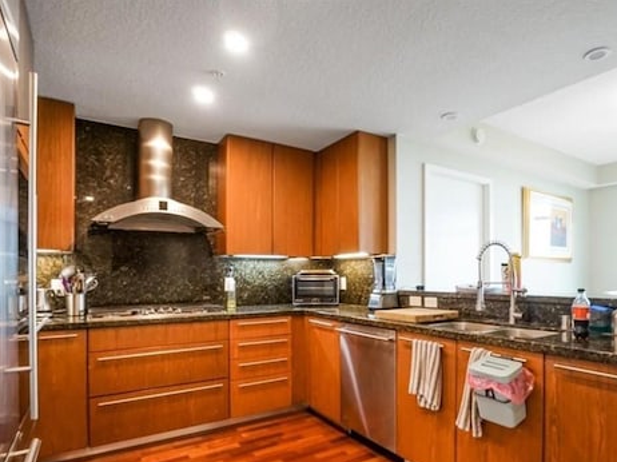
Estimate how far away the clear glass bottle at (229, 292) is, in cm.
329.1
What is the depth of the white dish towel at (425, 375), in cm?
212.9
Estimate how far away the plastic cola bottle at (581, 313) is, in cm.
182.3
